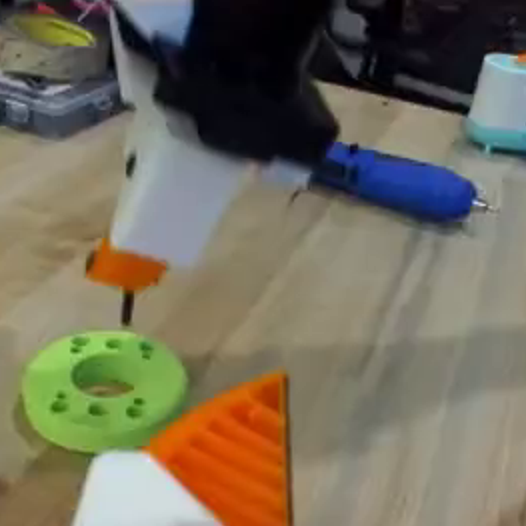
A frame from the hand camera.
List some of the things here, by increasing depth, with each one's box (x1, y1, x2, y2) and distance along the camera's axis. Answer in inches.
1. green plastic disc: [22, 330, 188, 452]; 16.3 in
2. blue screwdriver: [312, 142, 490, 224]; 24.7 in

